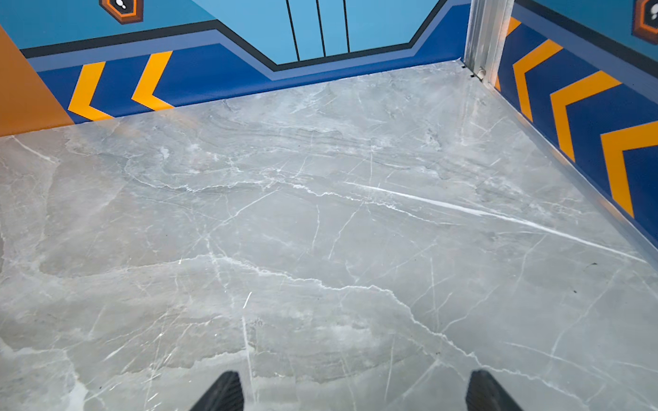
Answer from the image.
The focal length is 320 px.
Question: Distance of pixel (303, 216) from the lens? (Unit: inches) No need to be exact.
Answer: 11 in

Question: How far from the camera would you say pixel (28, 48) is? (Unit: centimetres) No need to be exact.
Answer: 42 cm

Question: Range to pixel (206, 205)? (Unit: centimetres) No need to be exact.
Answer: 30 cm

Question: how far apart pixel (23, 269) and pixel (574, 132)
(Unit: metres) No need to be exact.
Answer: 0.53 m

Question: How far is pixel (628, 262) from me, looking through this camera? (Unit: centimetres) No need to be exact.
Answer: 20 cm

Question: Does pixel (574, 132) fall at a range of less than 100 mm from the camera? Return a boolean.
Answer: False

